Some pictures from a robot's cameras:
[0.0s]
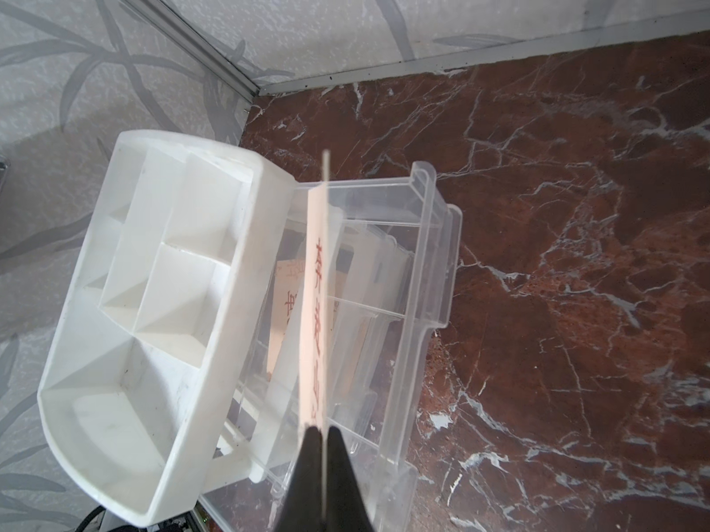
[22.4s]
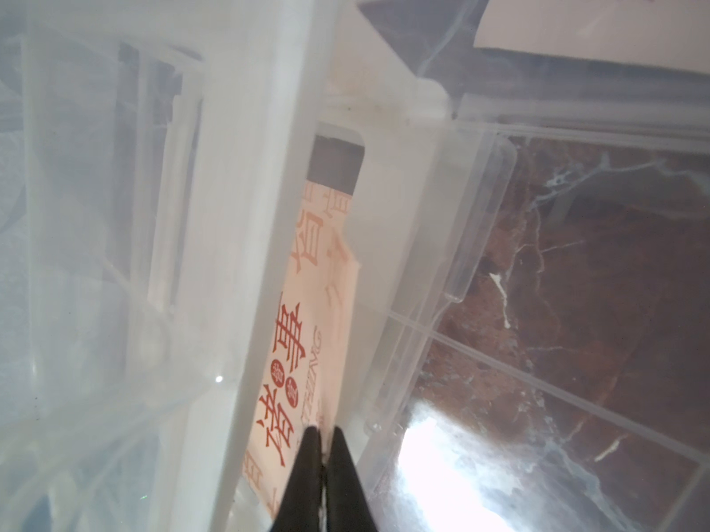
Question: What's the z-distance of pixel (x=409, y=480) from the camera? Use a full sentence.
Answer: In this image, the depth of pixel (x=409, y=480) is roughly 197 millimeters.

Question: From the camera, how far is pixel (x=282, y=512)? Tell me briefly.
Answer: The picture puts pixel (x=282, y=512) at a depth of 61 millimeters.

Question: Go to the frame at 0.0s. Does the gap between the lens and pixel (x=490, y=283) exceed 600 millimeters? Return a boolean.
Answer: False

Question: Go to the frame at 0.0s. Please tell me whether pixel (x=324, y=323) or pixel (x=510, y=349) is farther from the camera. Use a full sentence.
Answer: Between pixel (x=324, y=323) and pixel (x=510, y=349), the object deeper in the scene is pixel (x=510, y=349).

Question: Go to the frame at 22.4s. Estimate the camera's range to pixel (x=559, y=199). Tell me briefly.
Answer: Measured from the camera, pixel (x=559, y=199) is 147 millimeters away.

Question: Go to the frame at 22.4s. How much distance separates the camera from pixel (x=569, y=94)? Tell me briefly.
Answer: Pixel (x=569, y=94) sits 143 millimeters from the camera.

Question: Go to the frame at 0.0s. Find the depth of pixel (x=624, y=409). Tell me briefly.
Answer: In camera coordinates, pixel (x=624, y=409) has a depth of 254 millimeters.

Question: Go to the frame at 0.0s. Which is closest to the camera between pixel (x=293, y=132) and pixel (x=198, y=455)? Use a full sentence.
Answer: Of pixel (x=293, y=132) and pixel (x=198, y=455), the camera is closer to pixel (x=198, y=455).

